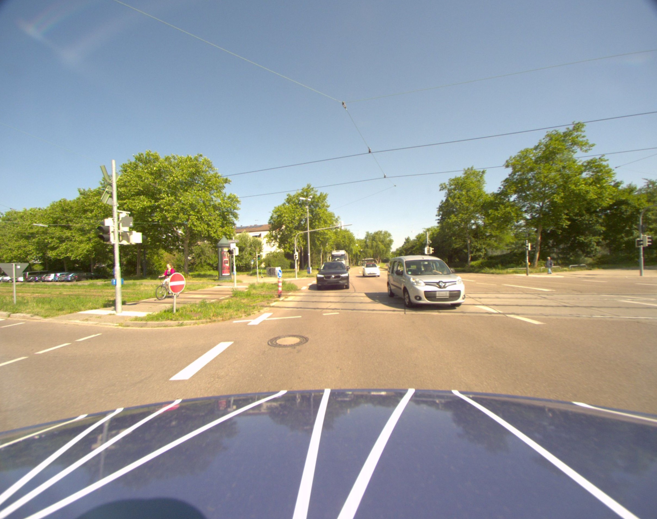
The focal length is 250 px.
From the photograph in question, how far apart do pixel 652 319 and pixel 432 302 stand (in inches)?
209

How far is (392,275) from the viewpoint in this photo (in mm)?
9801

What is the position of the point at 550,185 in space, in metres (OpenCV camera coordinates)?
(22.51, -7.49, 25.46)

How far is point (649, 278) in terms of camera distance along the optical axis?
1770cm

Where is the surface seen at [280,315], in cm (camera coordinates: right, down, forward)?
(-162, 187, 825)

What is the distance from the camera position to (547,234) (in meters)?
32.4

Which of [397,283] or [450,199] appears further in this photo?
[450,199]

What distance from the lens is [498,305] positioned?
28.3 feet

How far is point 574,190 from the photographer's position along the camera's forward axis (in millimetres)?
24902

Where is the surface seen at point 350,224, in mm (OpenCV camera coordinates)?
(2313, -3757, 26959)

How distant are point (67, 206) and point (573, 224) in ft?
263

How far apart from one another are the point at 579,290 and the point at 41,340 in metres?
19.3

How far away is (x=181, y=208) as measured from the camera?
28.4 metres

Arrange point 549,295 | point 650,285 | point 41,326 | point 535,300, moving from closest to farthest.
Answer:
point 41,326 → point 535,300 → point 549,295 → point 650,285

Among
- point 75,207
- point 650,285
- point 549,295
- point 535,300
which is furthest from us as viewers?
point 75,207

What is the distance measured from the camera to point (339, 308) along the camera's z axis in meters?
8.85

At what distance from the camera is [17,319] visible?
8184 mm

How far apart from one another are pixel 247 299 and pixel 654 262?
40891 mm

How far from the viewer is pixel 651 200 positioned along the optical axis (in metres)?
29.9

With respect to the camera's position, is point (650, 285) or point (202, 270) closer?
point (650, 285)

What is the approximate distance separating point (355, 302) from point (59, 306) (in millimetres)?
12724

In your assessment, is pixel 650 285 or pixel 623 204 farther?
pixel 623 204

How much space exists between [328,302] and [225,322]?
4304 millimetres
